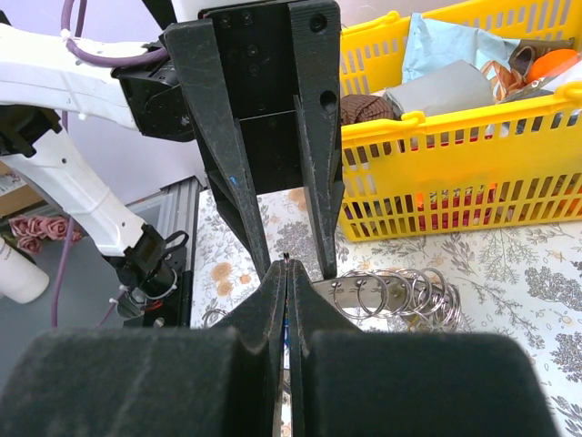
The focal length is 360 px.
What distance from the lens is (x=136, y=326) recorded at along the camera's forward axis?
0.620m

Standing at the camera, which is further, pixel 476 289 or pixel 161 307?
pixel 161 307

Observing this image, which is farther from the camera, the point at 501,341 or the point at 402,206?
the point at 402,206

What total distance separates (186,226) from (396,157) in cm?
49.6

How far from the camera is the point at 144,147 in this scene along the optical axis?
2.660ft

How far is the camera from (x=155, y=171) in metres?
0.857

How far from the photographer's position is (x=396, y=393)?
0.030 meters

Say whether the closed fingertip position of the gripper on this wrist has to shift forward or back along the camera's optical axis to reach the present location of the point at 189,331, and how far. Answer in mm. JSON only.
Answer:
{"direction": "back", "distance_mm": 115}

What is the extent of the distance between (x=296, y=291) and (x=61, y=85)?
1.054 feet

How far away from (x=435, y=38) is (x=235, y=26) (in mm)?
515

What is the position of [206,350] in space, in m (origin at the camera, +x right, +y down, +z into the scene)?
(-0.008, 0.012, 0.033)

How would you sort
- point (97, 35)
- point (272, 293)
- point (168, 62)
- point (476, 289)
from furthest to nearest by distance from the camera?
point (97, 35)
point (476, 289)
point (168, 62)
point (272, 293)

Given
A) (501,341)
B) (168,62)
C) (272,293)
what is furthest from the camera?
(168,62)

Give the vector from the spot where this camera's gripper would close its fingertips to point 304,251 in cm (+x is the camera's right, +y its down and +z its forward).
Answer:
(2.4, 3.2, 47.3)

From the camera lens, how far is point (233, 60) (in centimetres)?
16.7

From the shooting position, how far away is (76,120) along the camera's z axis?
741mm

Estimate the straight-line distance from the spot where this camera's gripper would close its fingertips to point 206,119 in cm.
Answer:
7.6

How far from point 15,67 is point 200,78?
264 millimetres

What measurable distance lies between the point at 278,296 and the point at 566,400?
43.6 cm

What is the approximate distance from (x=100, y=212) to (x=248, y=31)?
42.3 cm

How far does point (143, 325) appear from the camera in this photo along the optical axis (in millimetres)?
614

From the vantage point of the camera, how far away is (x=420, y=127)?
15.07 inches

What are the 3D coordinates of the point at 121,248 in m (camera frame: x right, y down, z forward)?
(-0.252, 0.038, 0.527)

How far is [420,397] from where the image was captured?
3.0 centimetres

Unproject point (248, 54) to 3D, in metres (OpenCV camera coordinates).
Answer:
(-0.020, -0.078, 0.166)

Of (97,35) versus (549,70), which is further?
(97,35)

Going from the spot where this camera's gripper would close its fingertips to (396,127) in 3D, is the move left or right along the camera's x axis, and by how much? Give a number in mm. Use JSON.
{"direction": "right", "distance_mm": 116}
